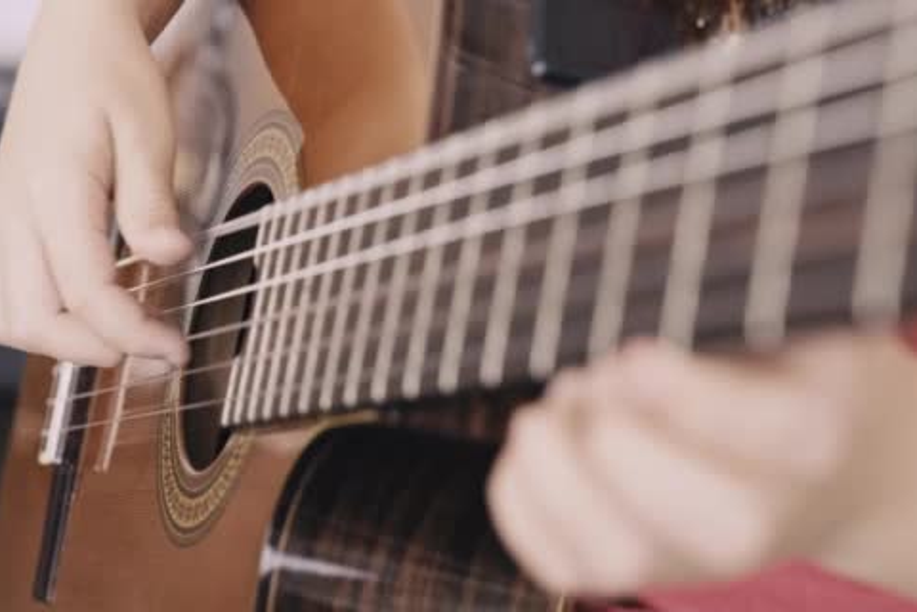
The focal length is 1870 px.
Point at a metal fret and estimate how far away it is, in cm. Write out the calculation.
Position in the image: (784, 184)
Opposite edges: (761, 349), (810, 12)
Apparent size = √((810 - 761)² + (349 - 12)²) = 341 px
True size ≈ 5.5 cm
Depth = focal length × true size / apparent size = 1870 × 5.5 / 341 = 30.2 cm
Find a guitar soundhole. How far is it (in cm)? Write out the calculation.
Position in the image: (218, 335)
Opposite edges: (193, 467), (251, 188)
Apparent size = √((251 - 193)² + (467 - 188)²) = 285 px
True size ≈ 8.2 cm
Depth = focal length × true size / apparent size = 1870 × 8.2 / 285 = 53.8 cm
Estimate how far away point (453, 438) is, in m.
0.45
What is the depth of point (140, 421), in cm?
58.8
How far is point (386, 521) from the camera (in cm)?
47.3
